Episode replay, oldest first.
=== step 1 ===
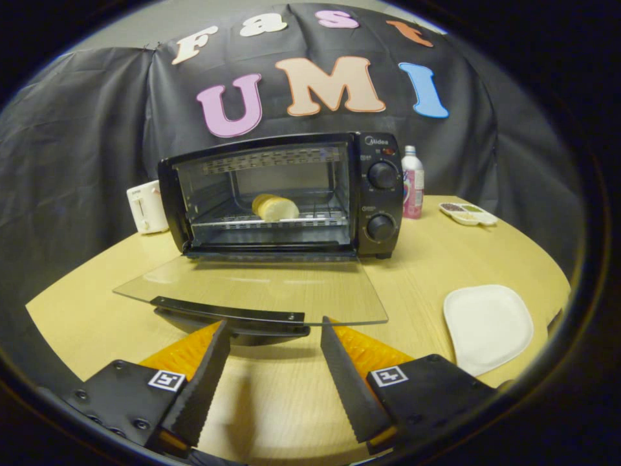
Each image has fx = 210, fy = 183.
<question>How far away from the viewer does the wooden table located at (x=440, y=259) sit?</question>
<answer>0.293 metres</answer>
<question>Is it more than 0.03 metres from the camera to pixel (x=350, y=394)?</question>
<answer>yes</answer>
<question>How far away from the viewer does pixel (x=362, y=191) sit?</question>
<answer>0.245 metres</answer>
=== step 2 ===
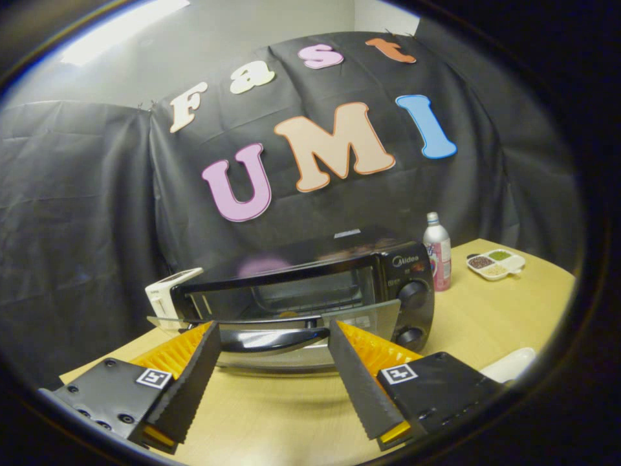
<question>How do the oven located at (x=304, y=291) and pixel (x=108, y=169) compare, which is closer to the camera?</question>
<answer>the oven located at (x=304, y=291)</answer>
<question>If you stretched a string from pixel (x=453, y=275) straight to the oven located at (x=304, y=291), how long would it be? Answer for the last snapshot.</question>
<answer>0.383 metres</answer>
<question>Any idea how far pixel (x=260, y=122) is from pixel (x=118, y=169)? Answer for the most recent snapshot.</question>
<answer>0.719 metres</answer>
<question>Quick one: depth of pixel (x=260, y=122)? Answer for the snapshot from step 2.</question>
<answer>0.672 metres</answer>
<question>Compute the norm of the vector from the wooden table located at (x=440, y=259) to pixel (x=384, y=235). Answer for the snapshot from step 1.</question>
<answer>0.126 metres</answer>
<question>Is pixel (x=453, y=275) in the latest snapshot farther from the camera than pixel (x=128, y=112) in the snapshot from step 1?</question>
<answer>no</answer>
